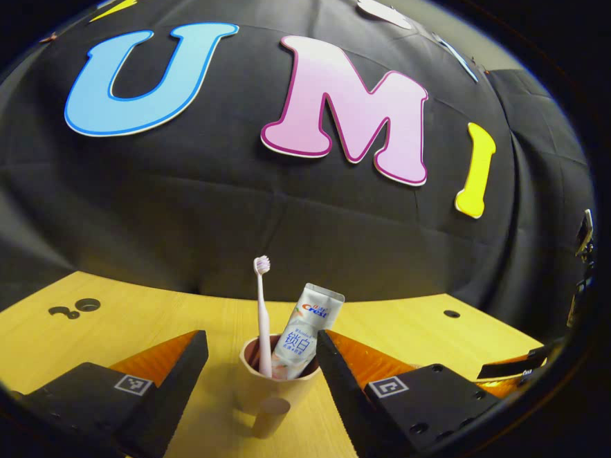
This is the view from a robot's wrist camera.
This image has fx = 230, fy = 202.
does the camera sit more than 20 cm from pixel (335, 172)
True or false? True
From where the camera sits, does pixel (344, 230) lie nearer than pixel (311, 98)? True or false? False
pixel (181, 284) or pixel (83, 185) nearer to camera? Pixel (83, 185) is in front.
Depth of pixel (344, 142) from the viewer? That's 35.5 cm.
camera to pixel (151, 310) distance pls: Around 29.4 cm.
